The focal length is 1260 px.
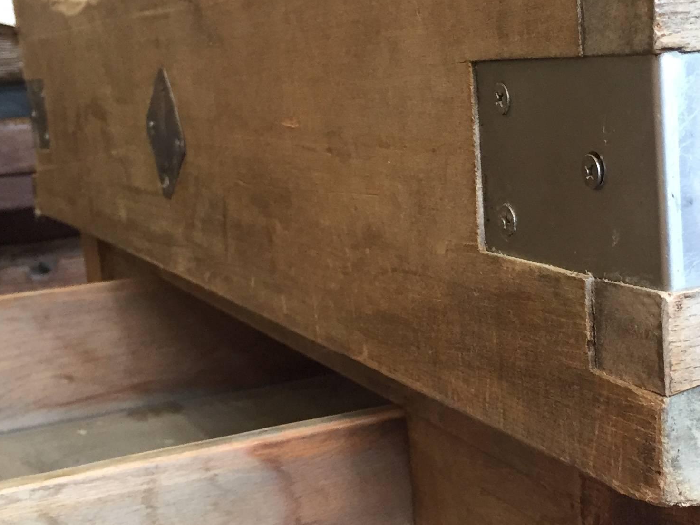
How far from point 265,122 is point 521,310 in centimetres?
30

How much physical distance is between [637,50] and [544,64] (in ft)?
0.20

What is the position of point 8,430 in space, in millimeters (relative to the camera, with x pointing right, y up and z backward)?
(-275, -136, -1076)

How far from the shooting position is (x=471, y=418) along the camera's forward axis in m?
0.59

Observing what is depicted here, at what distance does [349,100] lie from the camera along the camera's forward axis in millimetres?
578

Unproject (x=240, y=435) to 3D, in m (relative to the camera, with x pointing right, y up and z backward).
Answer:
(-0.05, -0.08, -0.63)

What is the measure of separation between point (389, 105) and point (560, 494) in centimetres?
18

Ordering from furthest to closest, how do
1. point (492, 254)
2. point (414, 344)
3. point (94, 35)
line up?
point (94, 35), point (414, 344), point (492, 254)

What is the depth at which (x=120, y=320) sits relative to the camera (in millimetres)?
1139

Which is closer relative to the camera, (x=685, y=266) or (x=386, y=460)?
(x=685, y=266)

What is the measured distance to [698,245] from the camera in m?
0.36

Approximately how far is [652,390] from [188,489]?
293 millimetres

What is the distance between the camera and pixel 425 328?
1.74 ft

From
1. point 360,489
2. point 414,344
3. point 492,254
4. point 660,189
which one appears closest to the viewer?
point 660,189

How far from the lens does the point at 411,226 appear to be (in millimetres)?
530

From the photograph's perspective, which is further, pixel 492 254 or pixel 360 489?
pixel 360 489

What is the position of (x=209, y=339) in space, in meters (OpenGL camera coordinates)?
(-0.12, -0.07, -1.14)

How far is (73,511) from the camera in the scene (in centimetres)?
59

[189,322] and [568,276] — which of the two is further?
[189,322]

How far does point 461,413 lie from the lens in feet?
1.97

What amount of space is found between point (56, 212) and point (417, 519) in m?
0.78

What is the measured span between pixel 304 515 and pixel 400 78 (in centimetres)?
23

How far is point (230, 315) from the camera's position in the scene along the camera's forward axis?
1053 mm
